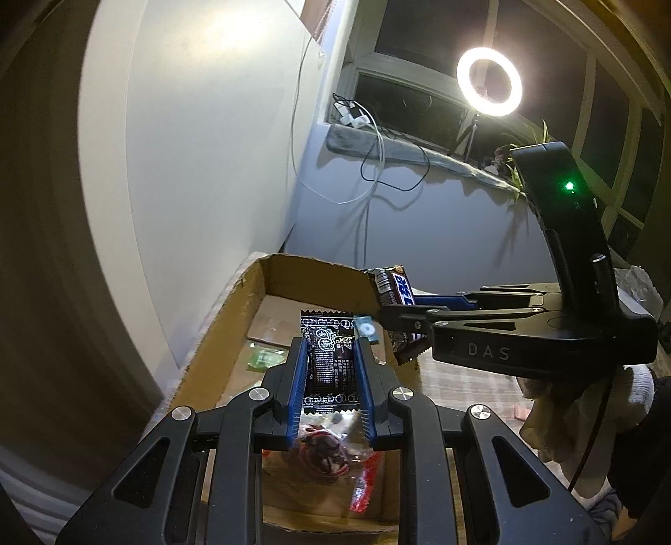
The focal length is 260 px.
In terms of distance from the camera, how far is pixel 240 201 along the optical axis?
31.9 cm

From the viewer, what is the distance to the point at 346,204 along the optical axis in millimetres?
739

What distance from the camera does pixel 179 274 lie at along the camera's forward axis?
207mm

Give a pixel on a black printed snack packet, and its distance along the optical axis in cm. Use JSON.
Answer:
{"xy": [327, 365], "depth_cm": 11.6}

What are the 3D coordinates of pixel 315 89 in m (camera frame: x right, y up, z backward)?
(-0.038, 0.461, -0.507)

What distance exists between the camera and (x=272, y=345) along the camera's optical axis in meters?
0.26

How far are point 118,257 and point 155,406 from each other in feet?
0.53

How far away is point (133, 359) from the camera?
146mm

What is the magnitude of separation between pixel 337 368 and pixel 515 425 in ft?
0.92

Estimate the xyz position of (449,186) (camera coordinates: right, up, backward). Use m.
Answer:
(0.346, 0.268, -0.663)

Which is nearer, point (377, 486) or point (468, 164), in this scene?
point (377, 486)

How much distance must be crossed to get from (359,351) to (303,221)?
71.6 centimetres

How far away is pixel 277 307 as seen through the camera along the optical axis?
0.999ft

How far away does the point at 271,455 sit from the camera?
0.411 ft

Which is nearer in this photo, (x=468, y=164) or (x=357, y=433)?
(x=357, y=433)

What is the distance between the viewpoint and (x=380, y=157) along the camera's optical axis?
64.5 cm

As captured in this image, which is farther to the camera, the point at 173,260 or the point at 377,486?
the point at 173,260

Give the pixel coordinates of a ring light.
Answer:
[489,82]

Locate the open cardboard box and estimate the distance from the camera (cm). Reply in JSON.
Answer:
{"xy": [210, 356], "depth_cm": 18.4}

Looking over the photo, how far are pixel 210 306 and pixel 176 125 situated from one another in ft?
0.71
